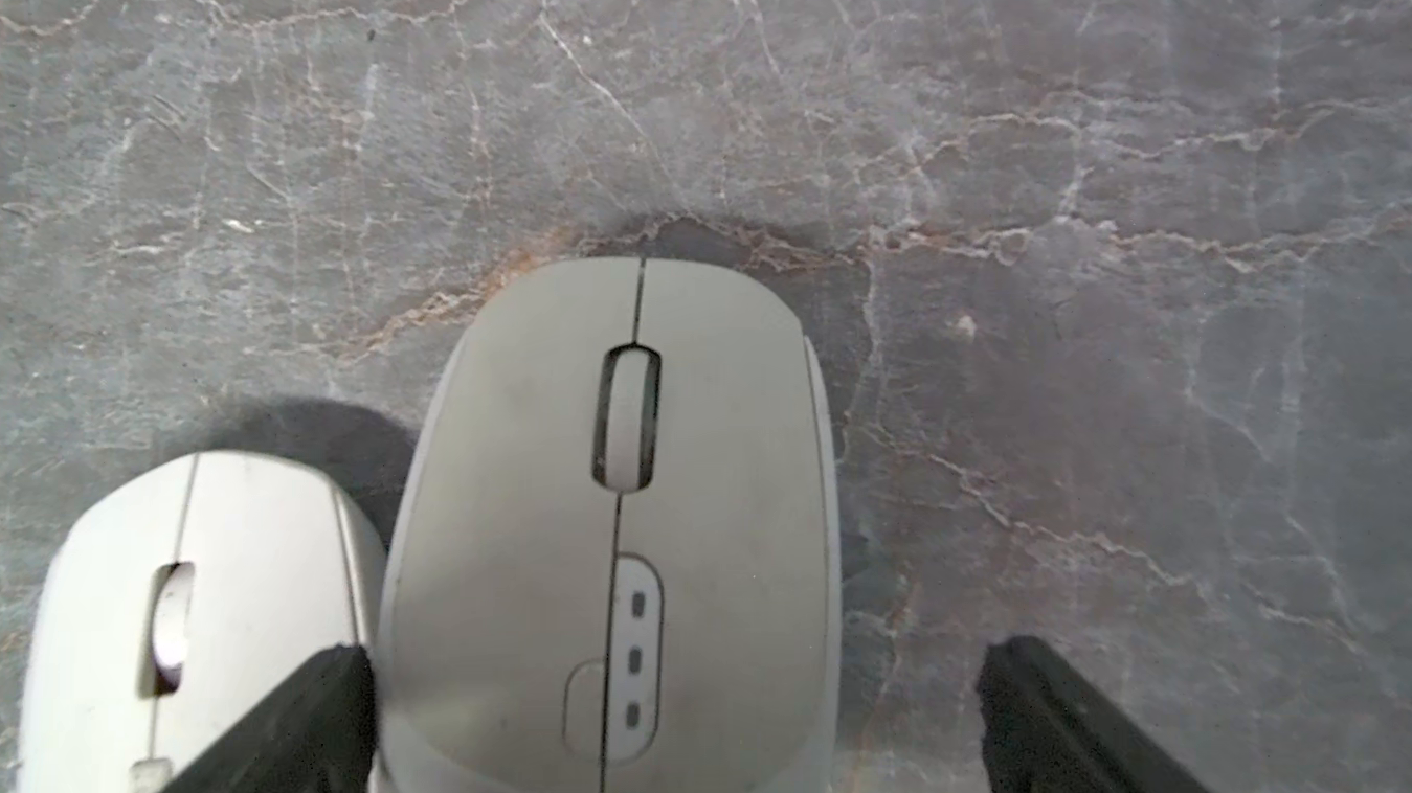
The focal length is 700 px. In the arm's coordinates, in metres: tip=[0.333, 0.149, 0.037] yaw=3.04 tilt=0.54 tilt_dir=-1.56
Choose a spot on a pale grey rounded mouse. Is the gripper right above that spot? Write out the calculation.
Pale grey rounded mouse: pixel (614, 562)
Spot straight below the gripper: (683, 702)
Error right in the image ≈ -0.009 m
Error up in the image ≈ 0.019 m
Image right, in the arm's axes = (cos(yaw), sin(yaw)) = (cos(3.04), sin(3.04)) = (-0.995, 0.101)
Image up, in the arm's axes = (-sin(yaw), cos(yaw)) = (-0.101, -0.995)
Move = error right · image right + error up · image up = -0.009 · (-0.995, 0.101) + 0.019 · (-0.101, -0.995) = (0.007, -0.020) m
Target = tip + move = (0.333, 0.149) + (0.007, -0.020) = (0.340, 0.129) m
Distance to move = √(0.007² + (-0.020)²) = 0.021 m
Lined up (within 0.02 m)? 0.021 ≥ 0.02, so no
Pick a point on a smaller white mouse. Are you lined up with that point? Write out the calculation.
Smaller white mouse: pixel (178, 671)
Spot straight below the gripper: (683, 702)
Error right in the image ≈ -0.075 m
Error up in the image ≈ -0.001 m
Image right, in the arm's axes = (cos(yaw), sin(yaw)) = (cos(3.04), sin(3.04)) = (-0.995, 0.101)
Image up, in the arm's axes = (-sin(yaw), cos(yaw)) = (-0.101, -0.995)
Move = error right · image right + error up · image up = -0.075 · (-0.995, 0.101) + (-0.001) · (-0.101, -0.995) = (0.075, -0.007) m
Target = tip + move = (0.333, 0.149) + (0.075, -0.007) = (0.408, 0.142) m
Distance to move = √(0.075² + (-0.007)²) = 0.075 m
Lined up (within 0.02 m)? 0.075 ≥ 0.02, so no
